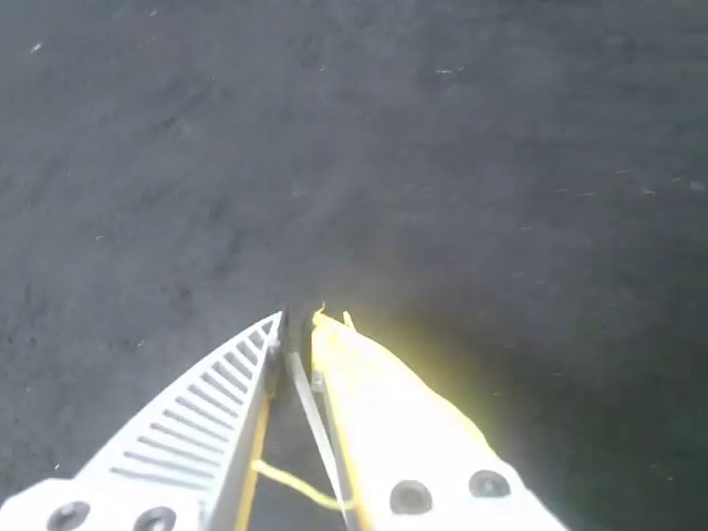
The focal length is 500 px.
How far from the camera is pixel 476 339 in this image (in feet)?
0.546

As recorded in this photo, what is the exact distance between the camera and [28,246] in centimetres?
19.1

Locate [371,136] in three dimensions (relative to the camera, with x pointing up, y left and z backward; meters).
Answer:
(0.043, -0.011, -0.176)

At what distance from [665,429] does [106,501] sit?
0.525ft

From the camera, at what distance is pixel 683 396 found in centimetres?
15.6

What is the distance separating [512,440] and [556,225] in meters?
0.071

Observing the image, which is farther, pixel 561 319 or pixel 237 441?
pixel 561 319

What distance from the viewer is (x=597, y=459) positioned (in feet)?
0.520

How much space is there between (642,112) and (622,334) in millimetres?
73

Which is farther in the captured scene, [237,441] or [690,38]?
[690,38]

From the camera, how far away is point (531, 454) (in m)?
0.161

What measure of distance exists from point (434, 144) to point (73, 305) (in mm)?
143

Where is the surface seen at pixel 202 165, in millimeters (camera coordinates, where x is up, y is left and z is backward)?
(34, 50, -185)

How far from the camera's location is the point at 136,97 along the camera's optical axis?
0.192 metres

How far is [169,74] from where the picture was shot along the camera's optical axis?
0.627ft

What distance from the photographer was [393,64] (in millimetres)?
178

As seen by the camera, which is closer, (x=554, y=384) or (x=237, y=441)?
(x=237, y=441)

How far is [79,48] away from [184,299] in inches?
4.33

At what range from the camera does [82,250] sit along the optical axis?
0.188 m

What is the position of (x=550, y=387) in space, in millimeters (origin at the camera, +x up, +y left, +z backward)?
(-41, -67, -162)

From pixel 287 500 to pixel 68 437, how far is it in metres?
0.083
